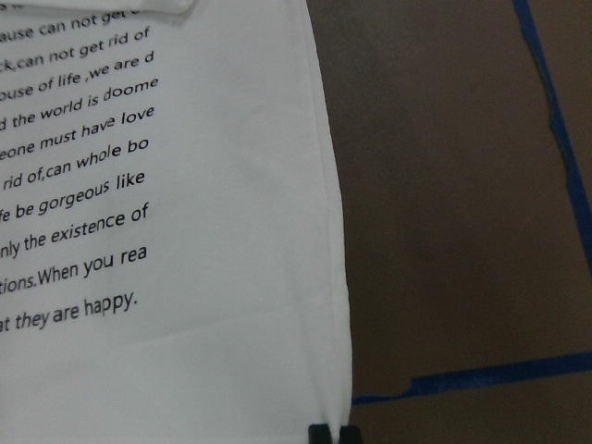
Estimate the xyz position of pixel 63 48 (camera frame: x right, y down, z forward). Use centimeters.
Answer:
(-15.1, -11.1, 27.5)

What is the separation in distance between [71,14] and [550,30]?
0.32 m

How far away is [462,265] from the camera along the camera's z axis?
248 millimetres

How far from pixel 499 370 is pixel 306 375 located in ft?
0.36

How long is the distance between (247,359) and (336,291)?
0.06 metres

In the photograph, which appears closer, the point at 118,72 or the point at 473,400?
the point at 473,400

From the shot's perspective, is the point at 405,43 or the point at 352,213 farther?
the point at 405,43

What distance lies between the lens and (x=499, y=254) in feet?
0.81

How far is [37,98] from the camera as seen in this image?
0.27 meters

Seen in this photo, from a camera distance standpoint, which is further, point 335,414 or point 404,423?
point 404,423

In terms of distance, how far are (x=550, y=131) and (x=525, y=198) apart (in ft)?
0.15

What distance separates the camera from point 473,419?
23.0 cm

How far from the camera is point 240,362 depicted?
22.3 centimetres

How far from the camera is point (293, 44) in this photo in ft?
0.85

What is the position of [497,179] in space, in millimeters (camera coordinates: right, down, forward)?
(121, -25, 258)

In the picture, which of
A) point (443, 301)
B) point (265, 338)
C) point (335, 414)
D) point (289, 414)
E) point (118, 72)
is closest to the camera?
point (335, 414)

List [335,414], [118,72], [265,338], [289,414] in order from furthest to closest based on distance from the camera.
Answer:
[118,72], [265,338], [289,414], [335,414]

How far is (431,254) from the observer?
25.1 centimetres

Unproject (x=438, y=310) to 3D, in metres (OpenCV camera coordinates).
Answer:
(0.081, 0.051, 0.244)

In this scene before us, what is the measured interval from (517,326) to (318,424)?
0.14 meters

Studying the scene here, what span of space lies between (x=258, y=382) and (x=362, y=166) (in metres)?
0.14

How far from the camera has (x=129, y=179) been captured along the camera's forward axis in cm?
24.8

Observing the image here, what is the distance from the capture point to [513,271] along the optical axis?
0.808 ft
